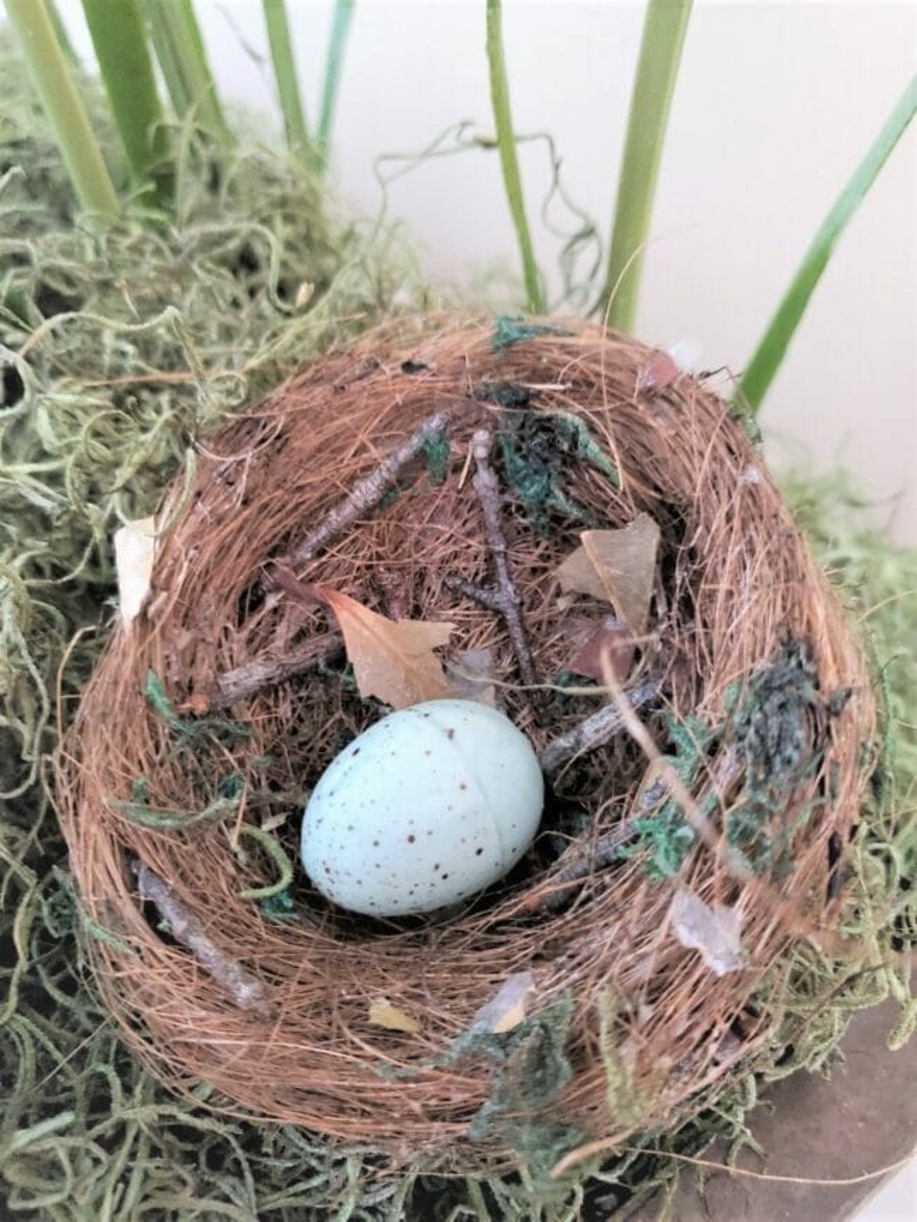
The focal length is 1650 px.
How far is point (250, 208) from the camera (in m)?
0.221
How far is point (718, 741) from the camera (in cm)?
17.4
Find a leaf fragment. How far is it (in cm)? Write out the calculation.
Pixel: (391, 652)
Edges: (312, 587), (446, 696)
Size in the image = √((446 − 312)² + (696 − 587)²) = 173 px
Physical size ≈ 2.1 cm
Distance from the camera = focal length × physical size / size in the image = 1650 × 2.1 / 173 = 20.0 cm
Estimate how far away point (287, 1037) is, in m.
0.174
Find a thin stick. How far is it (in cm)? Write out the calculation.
Pixel: (500, 551)
Edges: (477, 432), (528, 683)
Size in the image = √((528 − 477)² + (683 − 432)²) = 256 px
Physical size ≈ 3.1 cm
Distance from the camera = focal length × physical size / size in the image = 1650 × 3.1 / 256 = 20.0 cm
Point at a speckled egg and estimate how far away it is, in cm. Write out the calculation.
Pixel: (423, 810)
Edges: (311, 878), (531, 745)
Size in the image = √((531 − 311)² + (878 − 745)²) = 257 px
Physical size ≈ 2.8 cm
Distance from the camera = focal length × physical size / size in the image = 1650 × 2.8 / 257 = 18.0 cm
